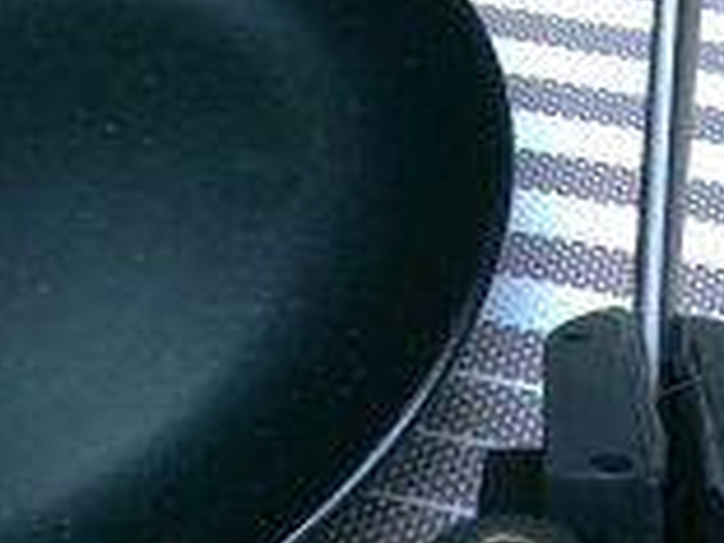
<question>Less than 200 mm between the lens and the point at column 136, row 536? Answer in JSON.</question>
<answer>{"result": true}</answer>
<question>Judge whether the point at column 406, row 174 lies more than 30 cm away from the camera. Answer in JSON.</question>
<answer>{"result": false}</answer>
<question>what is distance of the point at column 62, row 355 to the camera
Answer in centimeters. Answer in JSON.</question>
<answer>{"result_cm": 17.6}</answer>
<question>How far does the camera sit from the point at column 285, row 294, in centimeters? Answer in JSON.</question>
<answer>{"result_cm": 17.8}</answer>
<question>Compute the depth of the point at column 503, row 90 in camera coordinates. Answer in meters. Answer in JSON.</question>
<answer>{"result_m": 0.179}</answer>
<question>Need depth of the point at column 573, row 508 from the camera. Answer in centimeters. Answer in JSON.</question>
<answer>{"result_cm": 7.5}</answer>
